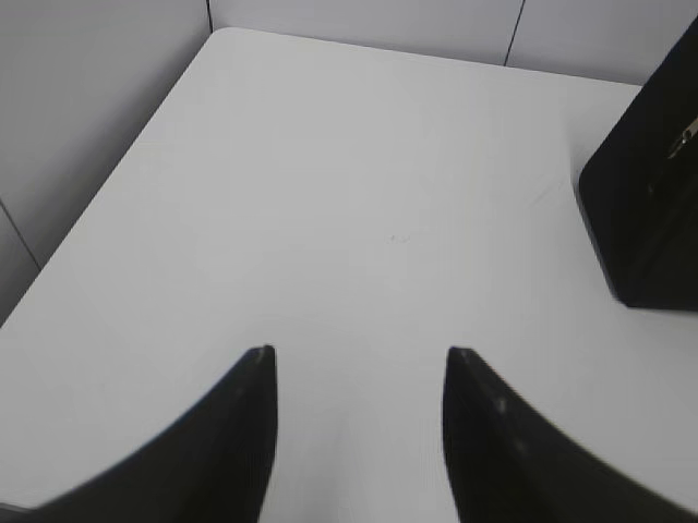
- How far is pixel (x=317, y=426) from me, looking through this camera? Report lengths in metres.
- It's roughly 0.35 m from the lens.
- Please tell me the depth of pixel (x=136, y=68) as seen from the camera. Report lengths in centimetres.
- 56 cm, roughly.
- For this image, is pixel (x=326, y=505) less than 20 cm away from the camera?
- Nope
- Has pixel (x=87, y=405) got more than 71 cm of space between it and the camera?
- Nope
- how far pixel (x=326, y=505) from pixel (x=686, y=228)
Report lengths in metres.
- roughly 0.31 m
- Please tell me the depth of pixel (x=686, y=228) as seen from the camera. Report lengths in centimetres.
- Pixel (x=686, y=228) sits about 38 cm away.
